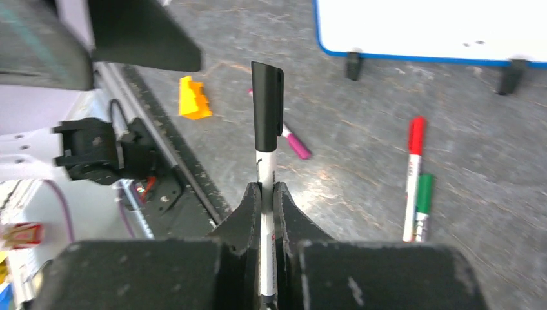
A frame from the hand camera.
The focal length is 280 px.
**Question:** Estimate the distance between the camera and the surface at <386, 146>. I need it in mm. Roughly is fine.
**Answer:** 321 mm

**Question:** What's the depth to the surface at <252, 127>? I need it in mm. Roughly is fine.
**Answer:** 413 mm

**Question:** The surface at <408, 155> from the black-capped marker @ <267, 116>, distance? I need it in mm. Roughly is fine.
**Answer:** 237 mm

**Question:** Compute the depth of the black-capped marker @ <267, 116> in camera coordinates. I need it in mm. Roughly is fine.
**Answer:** 129 mm

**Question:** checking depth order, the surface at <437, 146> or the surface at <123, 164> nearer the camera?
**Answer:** the surface at <437, 146>

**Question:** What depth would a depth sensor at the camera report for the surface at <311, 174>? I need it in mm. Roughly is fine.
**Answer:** 360 mm

